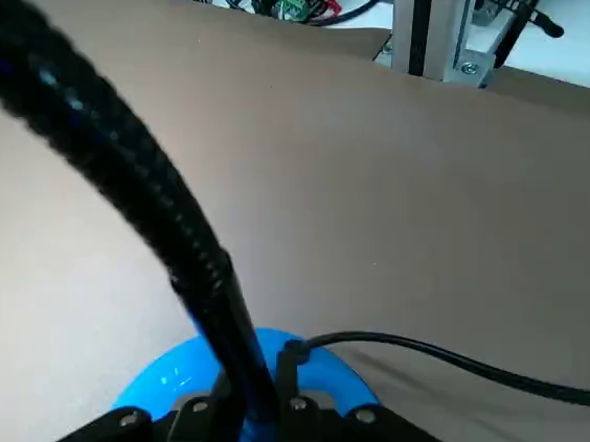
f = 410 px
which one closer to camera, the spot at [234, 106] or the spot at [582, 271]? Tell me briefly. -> The spot at [582, 271] is nearer the lens.
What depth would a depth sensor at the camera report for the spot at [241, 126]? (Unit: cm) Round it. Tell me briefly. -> Estimated at 28cm.
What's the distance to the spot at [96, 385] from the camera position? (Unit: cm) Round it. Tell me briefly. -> Depth: 20cm.
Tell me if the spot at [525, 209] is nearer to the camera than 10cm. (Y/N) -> N
